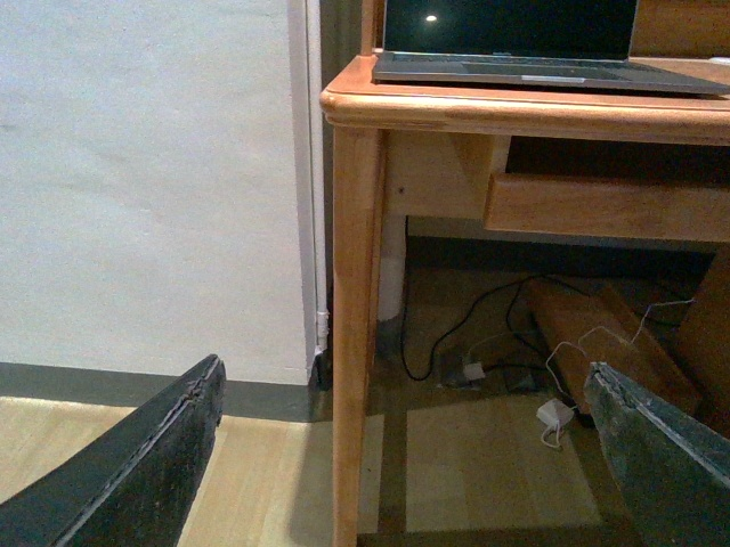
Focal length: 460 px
<question>Which one's further back, the point at (x=422, y=434) or the point at (x=145, y=522)?</question>
<answer>The point at (x=422, y=434).</answer>
<question>camera to the white wall @ (x=148, y=181) distance pls</question>
<answer>74.8 cm.</answer>
<question>What's the camera depth reading for the point at (x=339, y=353)?</question>
<answer>51.9 cm.</answer>
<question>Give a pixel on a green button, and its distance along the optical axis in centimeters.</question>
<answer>Green button not found.</answer>
<question>Find a white adapter. Give the pixel, then the depth in centimeters.</question>
<answer>(x=554, y=415), 102.3 cm</answer>
